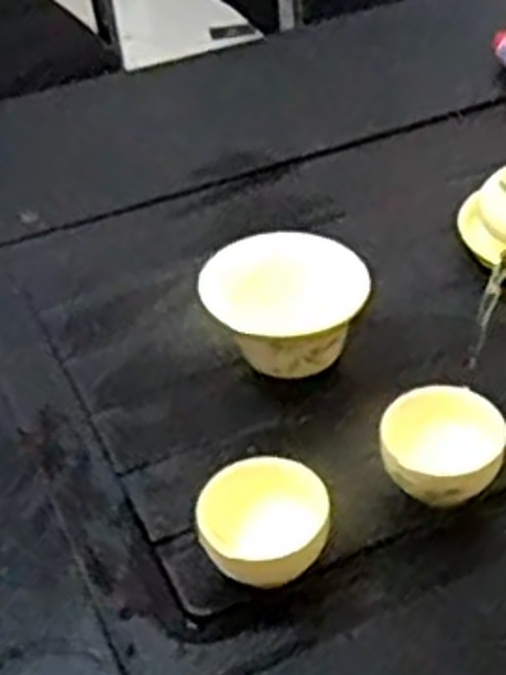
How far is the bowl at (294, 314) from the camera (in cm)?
61.4
